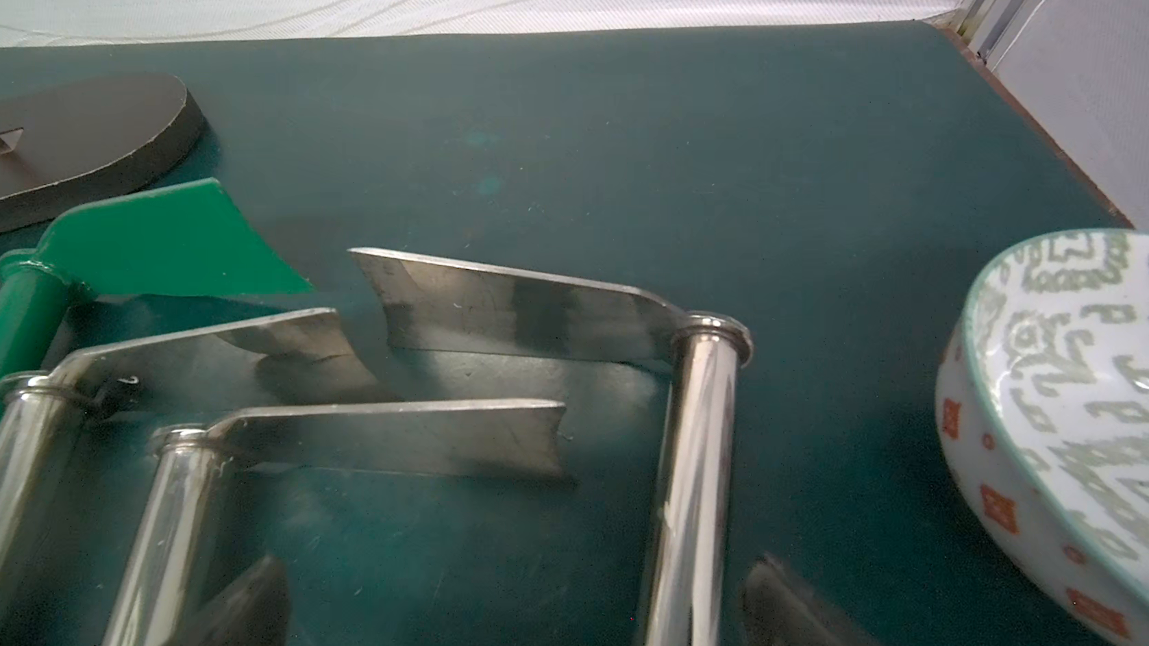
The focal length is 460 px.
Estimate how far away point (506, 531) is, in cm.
15.7
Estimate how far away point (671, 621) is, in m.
0.12
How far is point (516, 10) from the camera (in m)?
0.38
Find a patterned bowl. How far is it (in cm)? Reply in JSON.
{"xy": [1045, 372], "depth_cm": 15.0}
